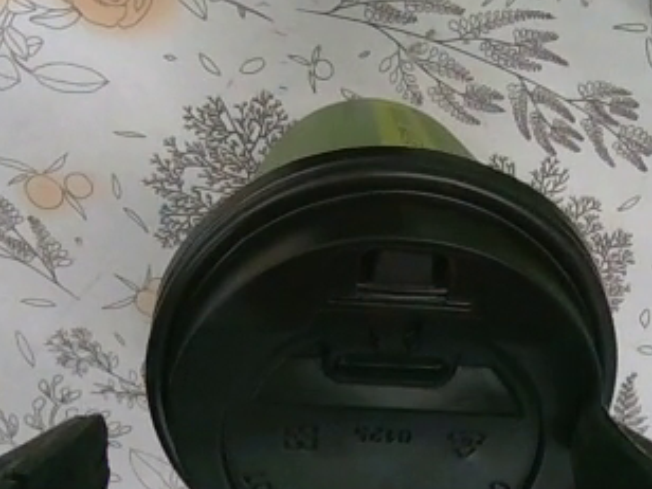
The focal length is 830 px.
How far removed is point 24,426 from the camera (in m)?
0.292

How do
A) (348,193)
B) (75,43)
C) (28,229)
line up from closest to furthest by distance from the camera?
1. (348,193)
2. (75,43)
3. (28,229)

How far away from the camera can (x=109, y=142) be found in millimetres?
252

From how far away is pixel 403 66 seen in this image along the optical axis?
0.795 feet

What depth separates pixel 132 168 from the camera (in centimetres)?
25.5

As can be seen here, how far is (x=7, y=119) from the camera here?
250mm

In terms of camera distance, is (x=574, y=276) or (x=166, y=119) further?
(x=166, y=119)

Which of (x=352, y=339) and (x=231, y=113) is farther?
(x=231, y=113)

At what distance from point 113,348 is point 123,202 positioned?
0.172 ft

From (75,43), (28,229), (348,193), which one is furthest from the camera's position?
(28,229)

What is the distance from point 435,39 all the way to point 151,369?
0.137m

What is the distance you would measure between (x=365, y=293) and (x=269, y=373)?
22 mm

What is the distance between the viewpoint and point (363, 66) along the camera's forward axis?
242 millimetres

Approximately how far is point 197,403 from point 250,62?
0.412ft

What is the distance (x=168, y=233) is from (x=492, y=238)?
0.488 ft

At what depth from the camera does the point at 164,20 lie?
23.8cm

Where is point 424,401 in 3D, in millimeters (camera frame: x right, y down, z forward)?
(17, 27, 143)

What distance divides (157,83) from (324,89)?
0.048 m

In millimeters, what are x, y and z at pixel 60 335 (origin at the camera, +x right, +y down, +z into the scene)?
(-88, 31, 277)

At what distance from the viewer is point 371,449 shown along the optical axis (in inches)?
5.83

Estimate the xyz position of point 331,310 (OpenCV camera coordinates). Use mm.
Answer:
(1, 11, 136)

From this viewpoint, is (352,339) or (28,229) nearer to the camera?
(352,339)

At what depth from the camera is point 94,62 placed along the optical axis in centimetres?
24.3
